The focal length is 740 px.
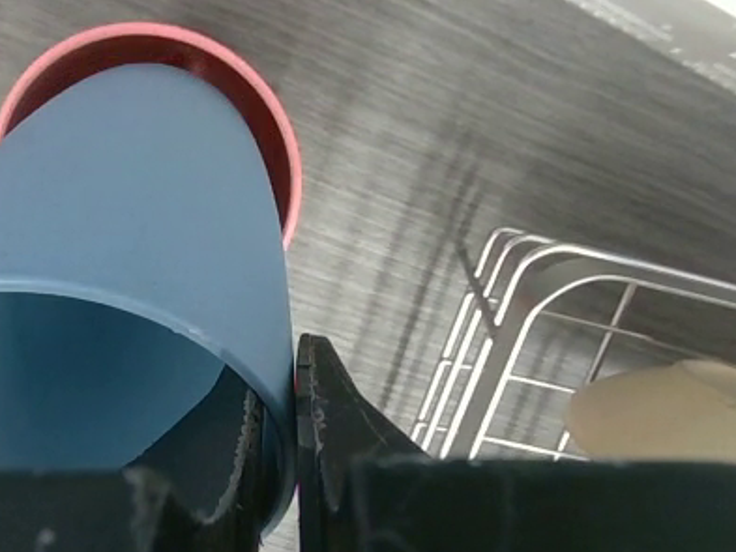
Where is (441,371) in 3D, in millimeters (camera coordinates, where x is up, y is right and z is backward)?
(-42, 31, -328)

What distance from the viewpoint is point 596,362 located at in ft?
1.09

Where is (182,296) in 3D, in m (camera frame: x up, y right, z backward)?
(-0.003, -0.026, -0.103)

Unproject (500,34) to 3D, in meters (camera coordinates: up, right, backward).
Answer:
(0.092, 0.050, -0.282)

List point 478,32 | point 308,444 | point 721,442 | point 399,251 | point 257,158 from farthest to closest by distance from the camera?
point 399,251
point 478,32
point 721,442
point 257,158
point 308,444

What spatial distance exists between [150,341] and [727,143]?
0.25 meters

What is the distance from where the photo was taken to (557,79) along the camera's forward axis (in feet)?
0.96

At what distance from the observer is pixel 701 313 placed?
0.34 m

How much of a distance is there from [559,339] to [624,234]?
0.05m

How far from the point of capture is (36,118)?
0.447 ft

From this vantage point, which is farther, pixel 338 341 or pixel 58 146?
pixel 338 341

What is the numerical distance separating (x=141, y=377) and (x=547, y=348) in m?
0.21

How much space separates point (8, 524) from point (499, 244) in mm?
290

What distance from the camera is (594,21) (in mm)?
286

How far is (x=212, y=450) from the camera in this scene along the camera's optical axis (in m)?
0.09

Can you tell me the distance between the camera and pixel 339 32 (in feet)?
0.90

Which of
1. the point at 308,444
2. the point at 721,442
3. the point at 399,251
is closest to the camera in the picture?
the point at 308,444

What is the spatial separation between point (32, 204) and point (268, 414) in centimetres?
4.9

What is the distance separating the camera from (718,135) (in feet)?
1.01

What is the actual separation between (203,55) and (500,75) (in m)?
0.15

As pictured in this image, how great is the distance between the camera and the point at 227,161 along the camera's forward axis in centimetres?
14.4

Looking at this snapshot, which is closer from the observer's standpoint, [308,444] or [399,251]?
[308,444]

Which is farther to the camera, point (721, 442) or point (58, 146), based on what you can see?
point (721, 442)
